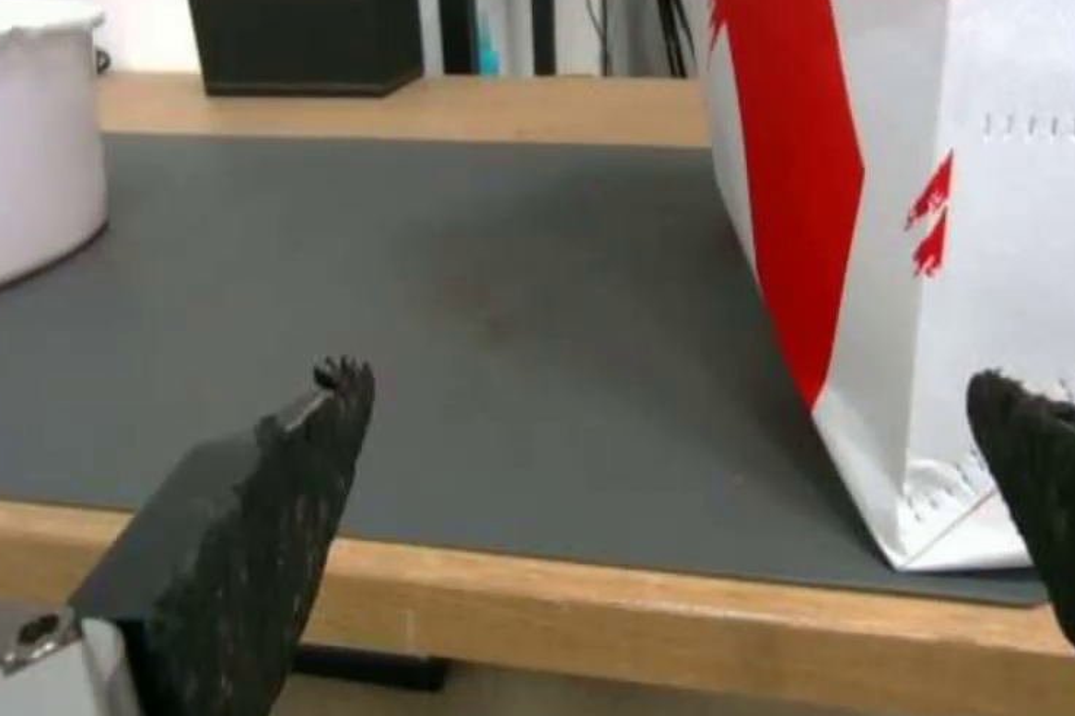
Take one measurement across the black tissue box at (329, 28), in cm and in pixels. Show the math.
Real size: about 22.8 cm
Edge pixels: (194, 30), (418, 27)
Apparent size = sqrt((418 - 194)^2 + (30 - 27)^2) = 224 px
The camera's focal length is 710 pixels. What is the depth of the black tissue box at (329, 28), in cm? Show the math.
Depth = focal length * real size / apparent size = 710 * 22.8 / 224 = 72.3 cm
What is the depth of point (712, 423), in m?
0.288
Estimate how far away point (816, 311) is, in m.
0.231
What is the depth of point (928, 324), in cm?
20.0
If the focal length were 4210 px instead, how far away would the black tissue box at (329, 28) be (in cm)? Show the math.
Depth = focal length * real size / apparent size = 4210 * 22.8 / 224 = 428.5 cm
